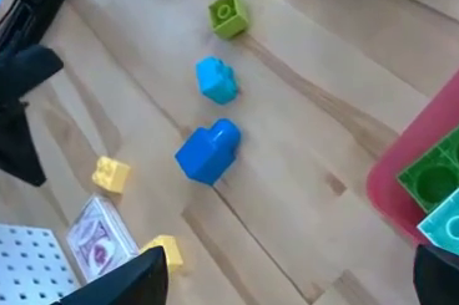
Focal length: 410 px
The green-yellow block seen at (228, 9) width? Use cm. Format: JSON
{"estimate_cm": 3.8}
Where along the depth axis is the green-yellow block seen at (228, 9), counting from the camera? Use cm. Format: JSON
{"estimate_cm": 38.6}
